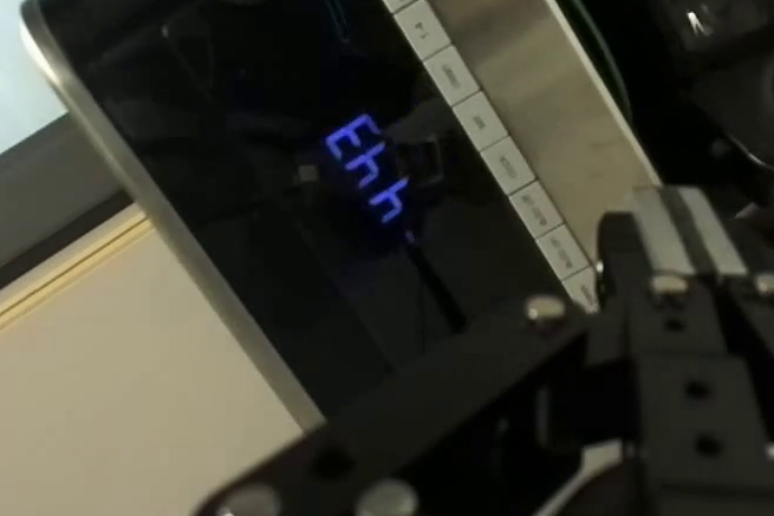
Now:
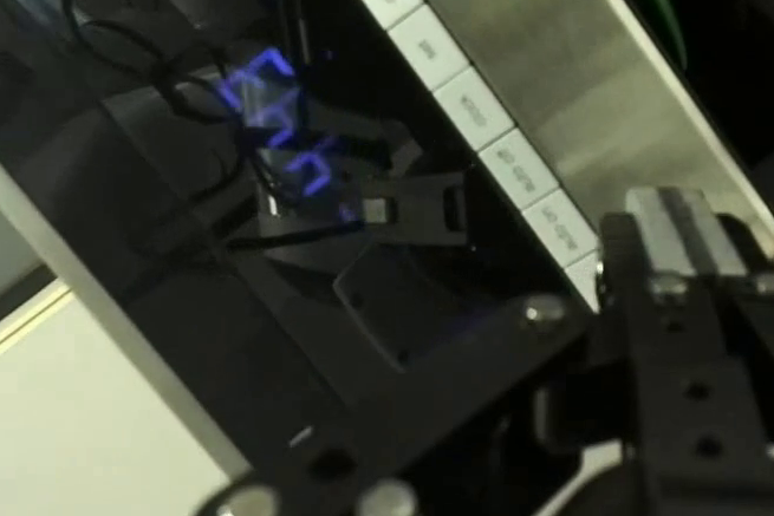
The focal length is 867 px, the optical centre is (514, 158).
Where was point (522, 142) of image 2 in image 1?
[540, 191]
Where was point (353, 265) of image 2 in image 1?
[411, 273]
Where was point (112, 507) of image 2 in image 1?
[59, 508]
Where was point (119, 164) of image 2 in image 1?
[245, 193]
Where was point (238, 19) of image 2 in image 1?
[342, 92]
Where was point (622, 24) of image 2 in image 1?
[611, 111]
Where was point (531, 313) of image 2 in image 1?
on the gripper
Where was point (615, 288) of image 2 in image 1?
on the gripper
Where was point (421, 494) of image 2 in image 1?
on the gripper
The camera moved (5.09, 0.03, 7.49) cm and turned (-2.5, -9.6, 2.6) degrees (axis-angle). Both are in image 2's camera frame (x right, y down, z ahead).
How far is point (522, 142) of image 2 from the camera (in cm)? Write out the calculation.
Same point in image 1: (540, 191)
Lens distortion: small
Corrected for the turn = (540, 191) rotated by (2.5, 9.6, -2.6) degrees = (688, 149)
Parallax in x = 688 - 522 = 166 px
Pixels from centre = 688 - 514 = 174 px
Depth = (focal length · move right - pixels from centre · move ahead) / parallax = (867 · 5.09 - 174 · 7.49) / 166 = (4413.03 - 1303.26) / 166 = 3109.77 / 166 = 18.7 cm
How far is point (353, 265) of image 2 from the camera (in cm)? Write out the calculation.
Same point in image 1: (411, 273)
Lens distortion: small
Corrected for the turn = (411, 273) rotated by (2.5, 9.6, -2.6) degrees = (561, 235)
Parallax in x = 561 - 353 = 208 px
Pixels from centre = 561 - 514 = 47 px
Depth = (focal length · move right - pixels from centre · move ahead) / parallax = (867 · 5.09 - 47 · 7.49) / 208 = (4413.03 - 352.03) / 208 = 4061 / 208 = 19.5 cm
